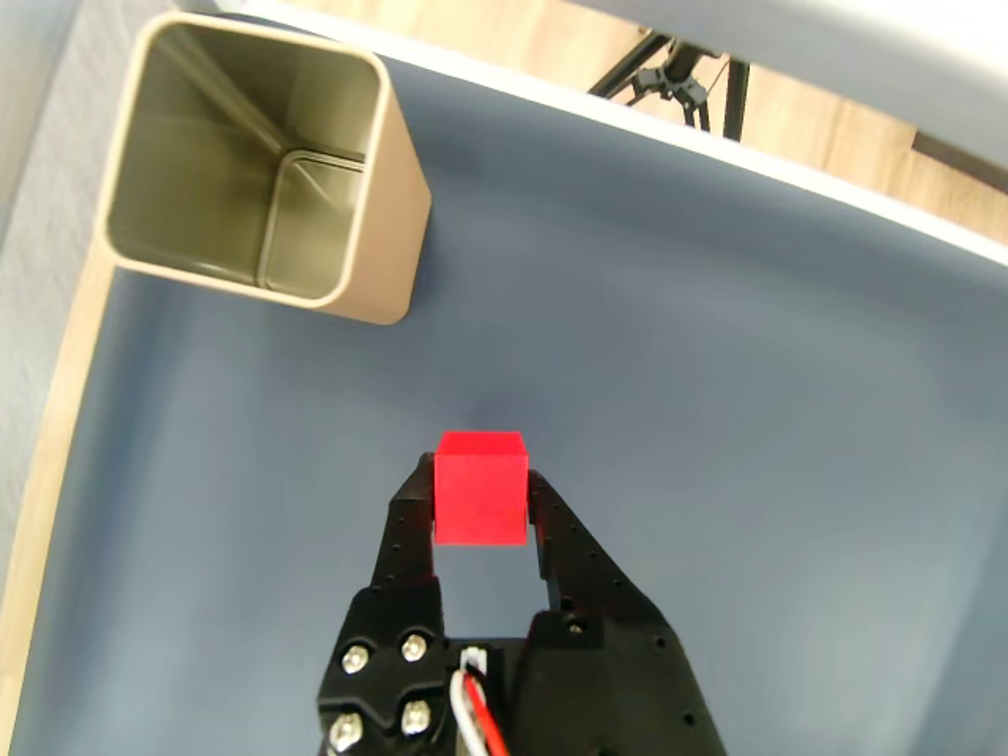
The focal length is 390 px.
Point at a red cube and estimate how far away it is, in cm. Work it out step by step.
Location: (474, 504)
Endpoints: (435, 489), (526, 489)
Span in the image = 526 - 435 = 91 px
Actual span ≈ 3.2 cm
Distance from the camera = focal length × actual span / span in the image = 390 × 3.2 / 91 = 13.7 cm
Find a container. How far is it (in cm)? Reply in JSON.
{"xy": [263, 177], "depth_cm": 16.8}
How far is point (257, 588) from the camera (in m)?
0.198
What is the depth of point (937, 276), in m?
0.188
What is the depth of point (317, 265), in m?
0.180
